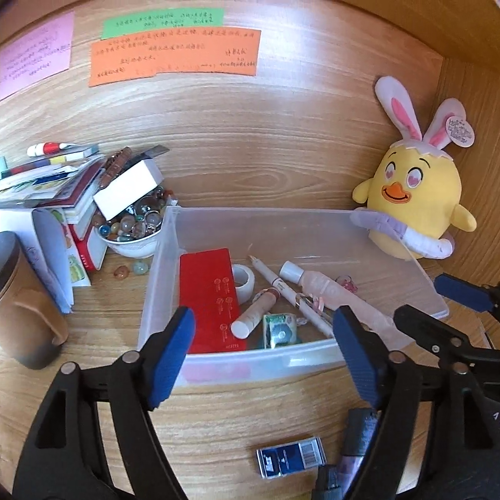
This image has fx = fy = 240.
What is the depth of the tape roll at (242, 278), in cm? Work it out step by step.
Real size ~ 3.8 cm
Opposite edges: (242, 264), (248, 300)
Apparent size = sqrt((248 - 242)**2 + (300 - 264)**2) = 36 px
Depth = focal length * real size / apparent size = 240 * 3.8 / 36 = 25.3 cm
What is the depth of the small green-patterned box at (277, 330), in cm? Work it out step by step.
Real size ~ 2.9 cm
Opposite edges: (262, 332), (297, 329)
Apparent size = sqrt((297 - 262)**2 + (332 - 329)**2) = 35 px
Depth = focal length * real size / apparent size = 240 * 2.9 / 35 = 19.9 cm
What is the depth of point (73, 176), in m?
0.161
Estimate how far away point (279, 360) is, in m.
0.141
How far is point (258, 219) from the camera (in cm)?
25.1
